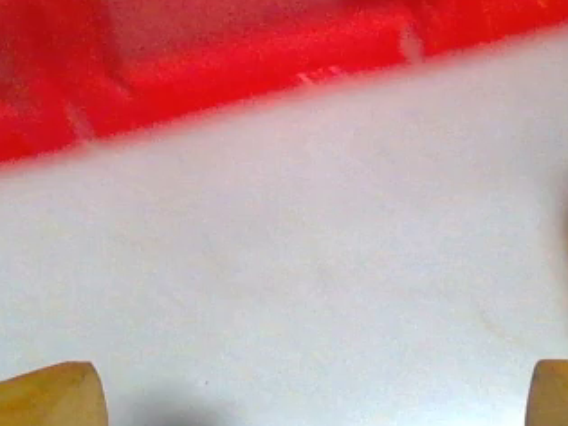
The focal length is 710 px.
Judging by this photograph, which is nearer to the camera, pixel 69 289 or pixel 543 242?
pixel 69 289

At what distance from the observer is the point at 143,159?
0.814 feet

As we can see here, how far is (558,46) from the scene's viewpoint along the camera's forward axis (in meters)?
0.265

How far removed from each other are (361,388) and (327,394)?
1.3 centimetres

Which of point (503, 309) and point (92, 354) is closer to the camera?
point (92, 354)

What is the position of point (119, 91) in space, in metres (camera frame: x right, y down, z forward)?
(-0.047, -0.035, 0.200)

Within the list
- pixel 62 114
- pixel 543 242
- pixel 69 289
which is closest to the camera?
pixel 62 114

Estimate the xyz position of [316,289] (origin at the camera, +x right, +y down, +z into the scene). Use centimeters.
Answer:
(1.2, 2.7, 26.2)

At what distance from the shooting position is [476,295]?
271mm

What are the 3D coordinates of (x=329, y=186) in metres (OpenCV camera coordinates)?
(0.016, -0.010, 0.259)

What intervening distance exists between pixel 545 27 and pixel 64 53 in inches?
6.07

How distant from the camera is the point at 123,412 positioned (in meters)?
0.257

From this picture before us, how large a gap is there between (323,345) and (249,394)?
0.103 feet

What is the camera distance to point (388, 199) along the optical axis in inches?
10.33

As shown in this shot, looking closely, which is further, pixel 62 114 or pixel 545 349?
pixel 545 349

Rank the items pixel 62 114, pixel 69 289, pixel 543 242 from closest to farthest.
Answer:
pixel 62 114 < pixel 69 289 < pixel 543 242

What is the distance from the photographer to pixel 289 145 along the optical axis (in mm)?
255

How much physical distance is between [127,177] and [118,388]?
0.241ft

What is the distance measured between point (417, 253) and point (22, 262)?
0.140 m

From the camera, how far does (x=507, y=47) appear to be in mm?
262

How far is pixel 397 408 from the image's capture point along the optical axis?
0.272 m

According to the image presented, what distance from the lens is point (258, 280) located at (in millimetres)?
259

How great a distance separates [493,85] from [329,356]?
0.118m
